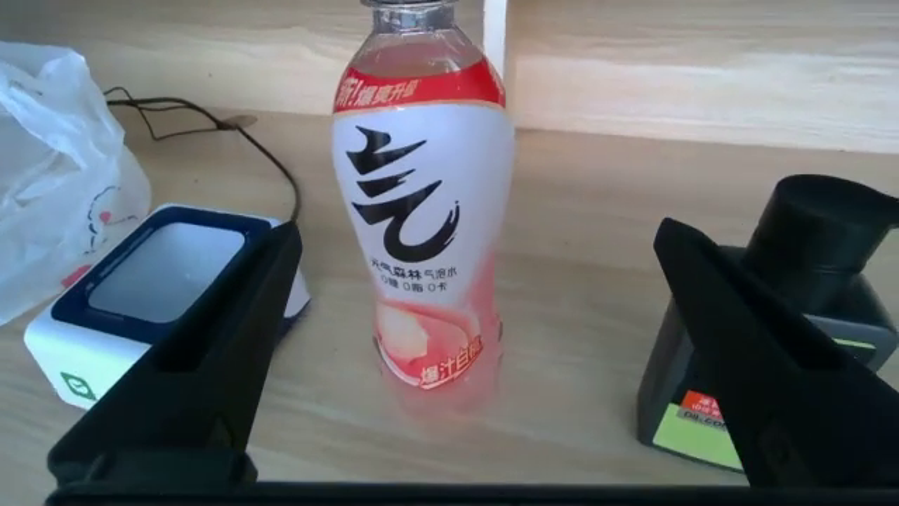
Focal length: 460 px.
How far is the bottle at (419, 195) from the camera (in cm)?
16.5
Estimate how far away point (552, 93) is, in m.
0.46
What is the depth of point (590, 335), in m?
0.27
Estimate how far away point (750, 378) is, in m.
0.08
